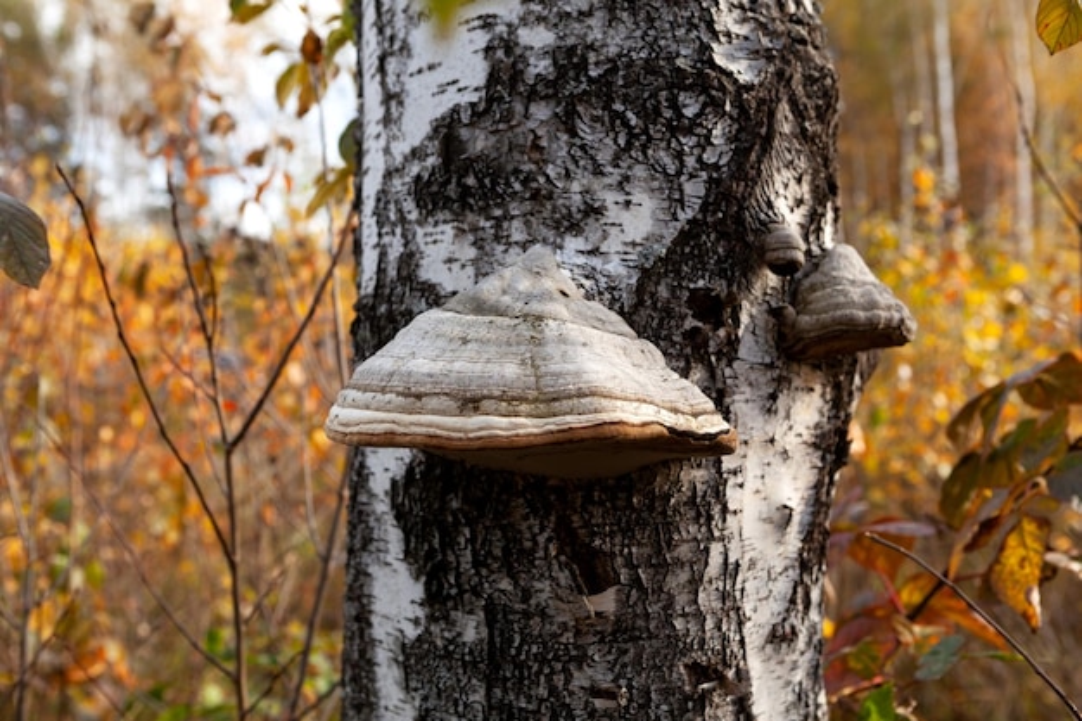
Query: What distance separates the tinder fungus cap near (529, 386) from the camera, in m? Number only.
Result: 0.469
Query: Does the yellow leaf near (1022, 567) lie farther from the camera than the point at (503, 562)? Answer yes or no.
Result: yes
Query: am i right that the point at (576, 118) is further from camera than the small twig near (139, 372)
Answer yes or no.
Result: no
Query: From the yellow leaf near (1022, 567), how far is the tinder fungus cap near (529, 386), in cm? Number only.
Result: 35.4
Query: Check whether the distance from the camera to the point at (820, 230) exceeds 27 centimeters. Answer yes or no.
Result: yes
